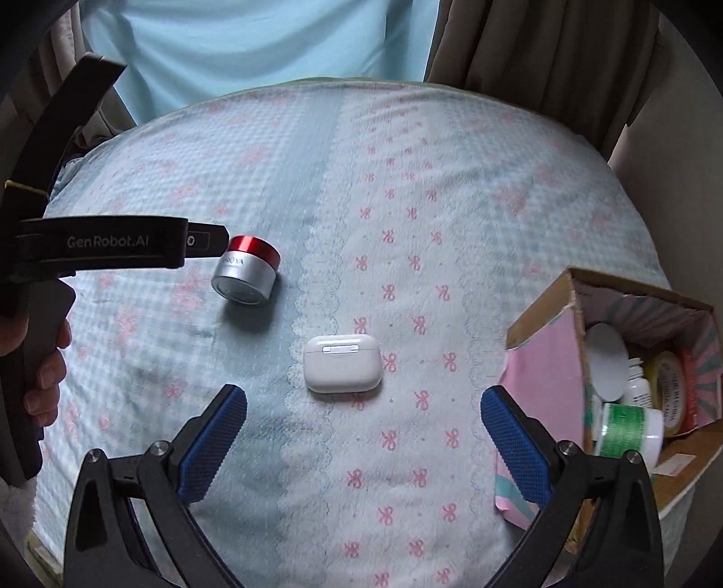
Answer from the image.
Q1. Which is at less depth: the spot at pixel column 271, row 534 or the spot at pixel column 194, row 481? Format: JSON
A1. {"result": "spot at pixel column 194, row 481"}

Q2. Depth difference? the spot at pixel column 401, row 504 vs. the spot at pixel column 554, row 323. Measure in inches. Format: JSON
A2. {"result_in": 1.0}

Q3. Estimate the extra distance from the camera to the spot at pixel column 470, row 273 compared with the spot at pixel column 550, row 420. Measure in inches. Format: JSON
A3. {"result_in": 4.7}

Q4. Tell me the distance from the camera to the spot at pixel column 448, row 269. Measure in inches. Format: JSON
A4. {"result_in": 9.6}

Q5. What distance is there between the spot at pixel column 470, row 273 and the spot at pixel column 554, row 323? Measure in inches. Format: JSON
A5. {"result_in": 4.4}

